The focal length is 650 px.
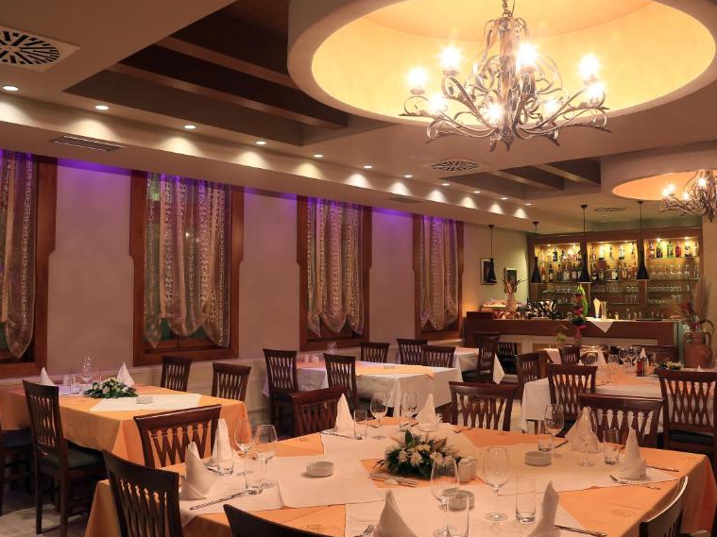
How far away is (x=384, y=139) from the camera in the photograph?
18.2 feet

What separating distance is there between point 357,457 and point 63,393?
3.32 metres

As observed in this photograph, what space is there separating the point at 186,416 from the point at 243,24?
251 cm

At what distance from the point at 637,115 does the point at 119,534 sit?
415 centimetres

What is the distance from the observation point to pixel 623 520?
82.4 inches

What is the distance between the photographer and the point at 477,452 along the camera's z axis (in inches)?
117

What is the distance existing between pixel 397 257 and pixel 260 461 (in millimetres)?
7115

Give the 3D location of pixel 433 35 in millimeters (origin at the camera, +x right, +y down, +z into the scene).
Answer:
(483, -1503, 4152)

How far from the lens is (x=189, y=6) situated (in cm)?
296

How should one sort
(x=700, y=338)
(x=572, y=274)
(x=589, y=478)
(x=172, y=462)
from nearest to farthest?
(x=589, y=478) → (x=172, y=462) → (x=700, y=338) → (x=572, y=274)

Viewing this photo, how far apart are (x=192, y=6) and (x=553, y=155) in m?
3.92

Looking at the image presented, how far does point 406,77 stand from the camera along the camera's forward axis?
13.9 feet

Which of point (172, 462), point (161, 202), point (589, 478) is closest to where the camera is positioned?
point (589, 478)

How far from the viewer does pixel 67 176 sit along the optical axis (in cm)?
618

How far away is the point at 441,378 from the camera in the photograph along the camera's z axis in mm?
6247

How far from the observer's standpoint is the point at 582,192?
8.50m

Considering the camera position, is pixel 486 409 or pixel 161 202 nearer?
pixel 486 409

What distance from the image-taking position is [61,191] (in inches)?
242

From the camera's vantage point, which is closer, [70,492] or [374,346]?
[70,492]

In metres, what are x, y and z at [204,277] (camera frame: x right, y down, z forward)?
(-1.66, 0.10, 7.19)

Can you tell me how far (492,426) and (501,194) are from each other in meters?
5.26

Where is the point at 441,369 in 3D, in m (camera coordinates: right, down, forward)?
(0.82, 1.00, 6.40)
